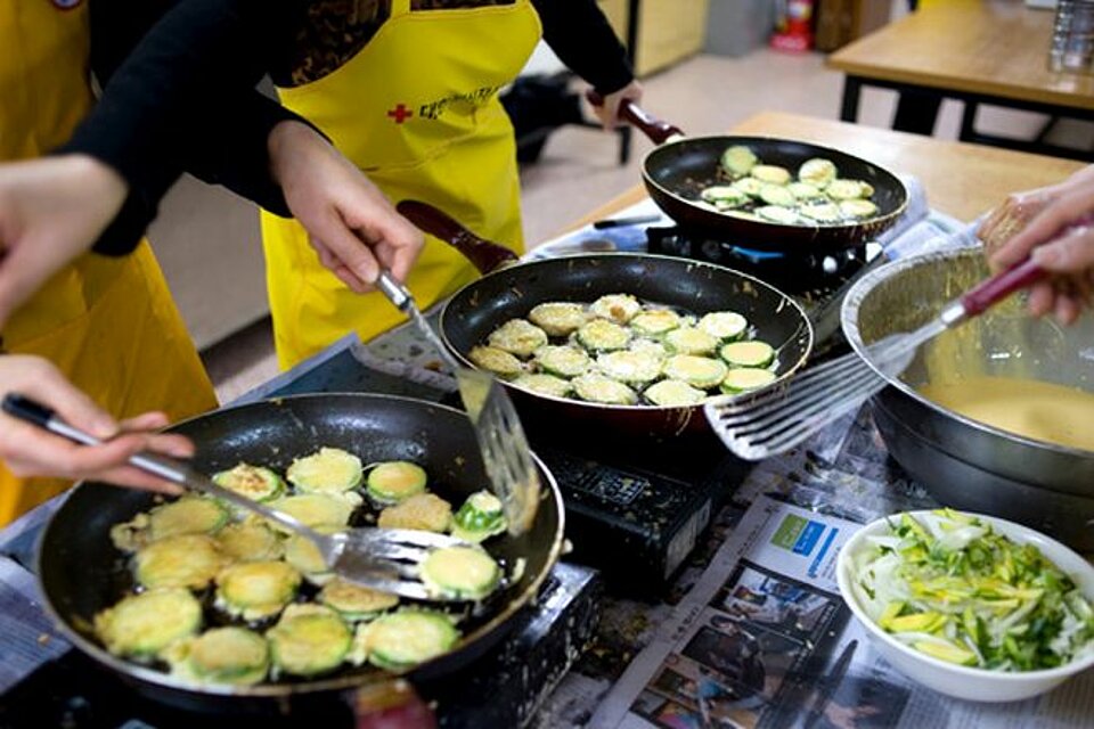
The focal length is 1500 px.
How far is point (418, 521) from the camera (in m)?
0.880
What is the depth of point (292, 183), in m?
0.965
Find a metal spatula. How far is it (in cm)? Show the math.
Location: (843, 379)
Endpoints: (724, 441), (1042, 270)
Size in pixels = sqrt((1042 - 724)^2 + (441 - 270)^2) = 361 px
Real size ≈ 22.7 cm
Distance from the camera = focal length * real size / size in pixels = 1500 * 22.7 / 361 = 94.3 cm
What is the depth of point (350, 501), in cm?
89.9
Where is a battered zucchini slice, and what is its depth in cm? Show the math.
Location: (148, 622)
Endpoints: (98, 636), (201, 606)
Size in pixels = sqrt((201 - 98)^2 + (636 - 606)^2) = 107 px
Real size ≈ 5.6 cm
Distance from the camera = focal length * real size / size in pixels = 1500 * 5.6 / 107 = 78.5 cm
